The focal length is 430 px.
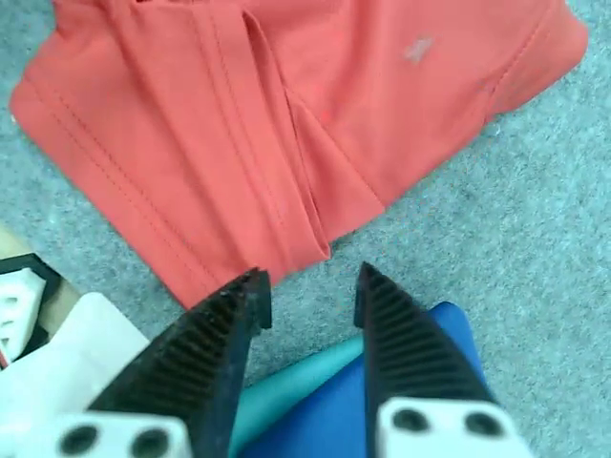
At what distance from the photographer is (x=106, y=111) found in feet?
0.550

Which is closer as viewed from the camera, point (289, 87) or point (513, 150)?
point (289, 87)

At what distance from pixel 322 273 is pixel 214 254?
0.054m

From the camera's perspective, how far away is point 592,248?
255mm

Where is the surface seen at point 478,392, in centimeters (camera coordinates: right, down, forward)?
(3.4, 3.2, 8.3)

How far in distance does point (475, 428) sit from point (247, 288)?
0.222 feet

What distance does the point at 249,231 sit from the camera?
0.190m

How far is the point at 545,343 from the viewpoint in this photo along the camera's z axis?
0.265 meters

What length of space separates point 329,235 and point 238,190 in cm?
4.8

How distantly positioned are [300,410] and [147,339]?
0.076 meters

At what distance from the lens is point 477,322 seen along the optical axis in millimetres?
246

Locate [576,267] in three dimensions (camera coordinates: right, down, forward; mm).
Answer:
(162, 26, 255)

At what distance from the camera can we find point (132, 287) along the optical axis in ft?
0.608

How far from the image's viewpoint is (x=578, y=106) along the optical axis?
22.6 centimetres

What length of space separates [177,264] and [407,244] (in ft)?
0.371

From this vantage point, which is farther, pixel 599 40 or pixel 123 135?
pixel 599 40

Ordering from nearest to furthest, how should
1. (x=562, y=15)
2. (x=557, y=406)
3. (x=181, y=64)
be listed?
(x=181, y=64)
(x=562, y=15)
(x=557, y=406)

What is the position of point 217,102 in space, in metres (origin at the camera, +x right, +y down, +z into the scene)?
(-0.033, -0.048, 0.174)

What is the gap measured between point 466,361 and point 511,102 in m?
0.163

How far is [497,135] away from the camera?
0.715ft

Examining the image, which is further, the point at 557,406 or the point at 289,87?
the point at 557,406

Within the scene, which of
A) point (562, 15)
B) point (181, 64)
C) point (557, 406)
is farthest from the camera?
point (557, 406)

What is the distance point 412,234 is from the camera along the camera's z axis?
0.723ft
